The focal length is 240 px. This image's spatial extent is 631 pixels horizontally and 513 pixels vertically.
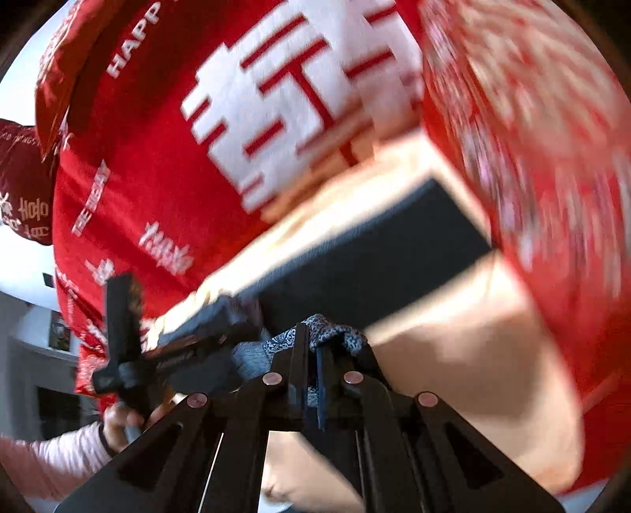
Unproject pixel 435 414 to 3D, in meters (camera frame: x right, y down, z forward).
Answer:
(0.038, 0.044, 0.056)

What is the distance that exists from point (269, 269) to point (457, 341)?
316 mm

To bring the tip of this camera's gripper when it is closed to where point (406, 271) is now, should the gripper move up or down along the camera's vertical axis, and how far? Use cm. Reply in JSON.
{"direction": "up", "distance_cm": 3.3}

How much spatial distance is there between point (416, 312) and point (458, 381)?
0.089m

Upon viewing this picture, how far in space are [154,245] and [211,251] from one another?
0.159 m

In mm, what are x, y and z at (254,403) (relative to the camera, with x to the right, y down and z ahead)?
(-17, 43, 67)

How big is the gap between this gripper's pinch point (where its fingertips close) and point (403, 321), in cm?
15.5

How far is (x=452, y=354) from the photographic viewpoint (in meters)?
0.199

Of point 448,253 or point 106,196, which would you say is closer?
point 448,253

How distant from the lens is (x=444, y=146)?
23.7 cm

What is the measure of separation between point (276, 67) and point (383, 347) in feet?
1.204

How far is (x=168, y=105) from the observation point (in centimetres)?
27.3

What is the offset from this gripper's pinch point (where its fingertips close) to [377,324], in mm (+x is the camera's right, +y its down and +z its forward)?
(76, 27, 132)

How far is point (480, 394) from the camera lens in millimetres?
164

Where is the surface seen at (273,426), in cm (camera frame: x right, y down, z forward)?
(-1.2, 5.2, 6.7)

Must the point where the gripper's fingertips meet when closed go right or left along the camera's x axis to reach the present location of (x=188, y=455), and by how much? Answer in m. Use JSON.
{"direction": "left", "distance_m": 0.033}

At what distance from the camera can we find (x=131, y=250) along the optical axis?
20.48 inches

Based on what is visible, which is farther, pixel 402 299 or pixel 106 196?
pixel 106 196

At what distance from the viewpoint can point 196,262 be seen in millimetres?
506

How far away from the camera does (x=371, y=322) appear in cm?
26.7

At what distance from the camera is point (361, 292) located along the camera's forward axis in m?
0.285

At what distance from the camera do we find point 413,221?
0.265 m

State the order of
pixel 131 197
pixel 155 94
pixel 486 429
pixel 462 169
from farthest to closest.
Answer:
pixel 131 197 → pixel 155 94 → pixel 462 169 → pixel 486 429

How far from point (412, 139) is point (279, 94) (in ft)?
0.643

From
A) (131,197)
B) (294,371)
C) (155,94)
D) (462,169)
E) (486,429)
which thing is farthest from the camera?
(131,197)

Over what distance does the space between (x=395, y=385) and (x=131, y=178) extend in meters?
0.559

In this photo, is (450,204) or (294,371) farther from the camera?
(450,204)
